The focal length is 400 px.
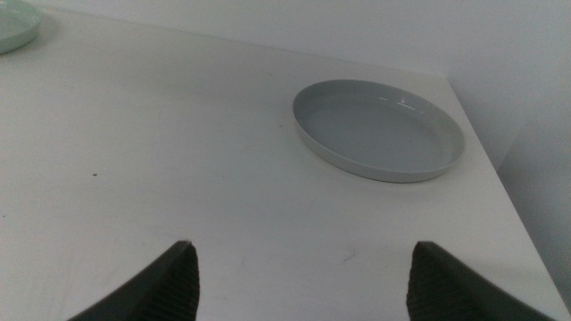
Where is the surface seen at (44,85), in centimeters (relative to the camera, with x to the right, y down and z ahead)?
(-25.0, -8.2, 43.1)

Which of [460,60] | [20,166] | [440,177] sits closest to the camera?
[20,166]

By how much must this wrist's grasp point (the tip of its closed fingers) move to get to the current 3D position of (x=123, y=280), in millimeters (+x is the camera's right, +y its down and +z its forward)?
(-105, 42, 135)

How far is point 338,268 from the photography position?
285 millimetres

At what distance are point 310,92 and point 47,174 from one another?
0.931 ft

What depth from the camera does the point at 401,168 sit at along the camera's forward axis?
395 millimetres

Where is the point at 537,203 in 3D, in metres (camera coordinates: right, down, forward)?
(0.357, 0.057, 0.560)

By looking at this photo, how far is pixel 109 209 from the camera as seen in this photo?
0.302m

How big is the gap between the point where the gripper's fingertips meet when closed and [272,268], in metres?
0.164

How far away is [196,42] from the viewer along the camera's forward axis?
59.1 centimetres

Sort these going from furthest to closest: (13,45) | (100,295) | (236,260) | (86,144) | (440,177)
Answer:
(13,45) → (440,177) → (86,144) → (236,260) → (100,295)

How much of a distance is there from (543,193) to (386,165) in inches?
11.83

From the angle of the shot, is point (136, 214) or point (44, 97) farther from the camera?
point (44, 97)

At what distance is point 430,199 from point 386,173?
4.5 centimetres

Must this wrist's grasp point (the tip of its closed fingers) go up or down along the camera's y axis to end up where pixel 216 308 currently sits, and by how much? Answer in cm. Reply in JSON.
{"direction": "down", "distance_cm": 5.7}

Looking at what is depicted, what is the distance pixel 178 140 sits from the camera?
1.263 ft

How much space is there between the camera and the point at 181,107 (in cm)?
43.5

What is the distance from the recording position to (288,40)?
1.987 feet

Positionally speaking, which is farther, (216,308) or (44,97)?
(44,97)

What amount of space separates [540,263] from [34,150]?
0.421 meters

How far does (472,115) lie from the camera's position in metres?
0.637

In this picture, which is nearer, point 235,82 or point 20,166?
point 20,166

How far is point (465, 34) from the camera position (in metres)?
0.574

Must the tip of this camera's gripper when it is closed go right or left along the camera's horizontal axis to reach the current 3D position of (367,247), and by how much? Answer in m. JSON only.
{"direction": "right", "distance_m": 0.059}

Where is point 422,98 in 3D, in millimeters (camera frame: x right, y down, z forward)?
(173, -78, 491)

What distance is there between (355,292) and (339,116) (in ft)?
0.786

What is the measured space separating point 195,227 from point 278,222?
0.063 meters
